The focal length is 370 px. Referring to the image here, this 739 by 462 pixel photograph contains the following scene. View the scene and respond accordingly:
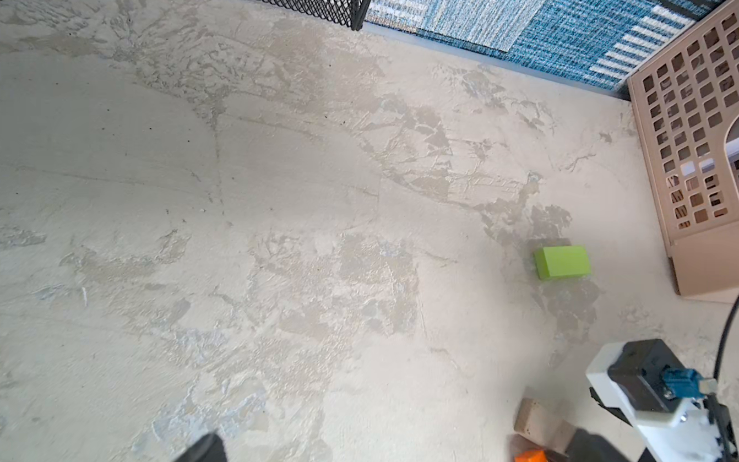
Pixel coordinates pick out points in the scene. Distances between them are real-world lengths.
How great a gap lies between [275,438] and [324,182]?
0.621 ft

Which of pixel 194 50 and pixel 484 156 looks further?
pixel 484 156

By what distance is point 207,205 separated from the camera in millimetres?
299

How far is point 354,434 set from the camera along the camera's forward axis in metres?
0.273

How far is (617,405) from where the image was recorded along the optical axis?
220mm

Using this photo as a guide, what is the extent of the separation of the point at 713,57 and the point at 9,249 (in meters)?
0.696

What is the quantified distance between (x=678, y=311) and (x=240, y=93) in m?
0.533

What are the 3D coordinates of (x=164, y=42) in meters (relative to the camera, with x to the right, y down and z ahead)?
(-0.165, -0.144, 0.333)

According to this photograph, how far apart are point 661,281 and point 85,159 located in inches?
22.89

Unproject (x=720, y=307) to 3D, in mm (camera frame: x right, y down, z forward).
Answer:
(466, 95, 435)

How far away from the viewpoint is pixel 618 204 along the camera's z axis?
43.6 cm

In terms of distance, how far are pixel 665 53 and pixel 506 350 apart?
45.5 cm

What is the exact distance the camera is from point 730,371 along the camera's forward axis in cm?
40.3

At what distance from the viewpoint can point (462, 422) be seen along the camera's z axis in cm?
29.6

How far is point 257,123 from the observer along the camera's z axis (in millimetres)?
332

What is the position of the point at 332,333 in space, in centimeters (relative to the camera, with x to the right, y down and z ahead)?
(-2.7, 7.6, 29.2)

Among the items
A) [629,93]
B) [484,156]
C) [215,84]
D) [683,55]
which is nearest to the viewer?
[215,84]

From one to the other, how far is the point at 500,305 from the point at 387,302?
11.5 centimetres

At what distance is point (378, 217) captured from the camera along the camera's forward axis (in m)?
0.335

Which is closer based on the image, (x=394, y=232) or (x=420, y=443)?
(x=420, y=443)

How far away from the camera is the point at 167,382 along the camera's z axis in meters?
0.255

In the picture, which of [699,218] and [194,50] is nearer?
[194,50]

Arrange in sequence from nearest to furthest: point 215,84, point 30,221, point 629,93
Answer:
point 30,221, point 215,84, point 629,93
